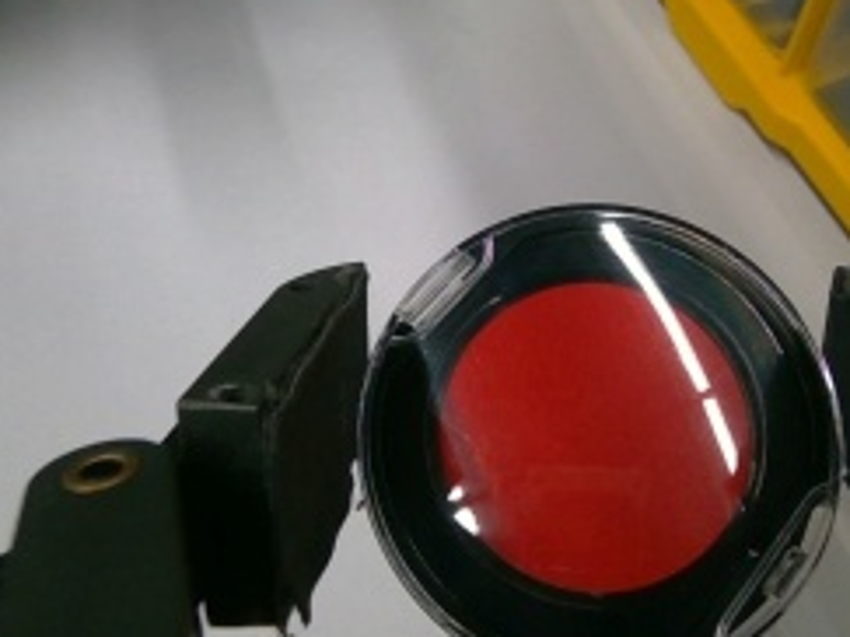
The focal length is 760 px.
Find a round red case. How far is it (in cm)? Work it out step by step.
Position in the image: (599, 439)
Opposite edges: (362, 441), (837, 441)
Size in pixels = 837 - 362 = 475 px
Actual size: about 5.0 cm
Distance = focal length * actual size / size in pixels = 760 * 5.0 / 475 = 8.0 cm
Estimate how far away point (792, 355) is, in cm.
8.2
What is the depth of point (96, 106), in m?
0.298
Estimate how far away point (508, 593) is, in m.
0.077
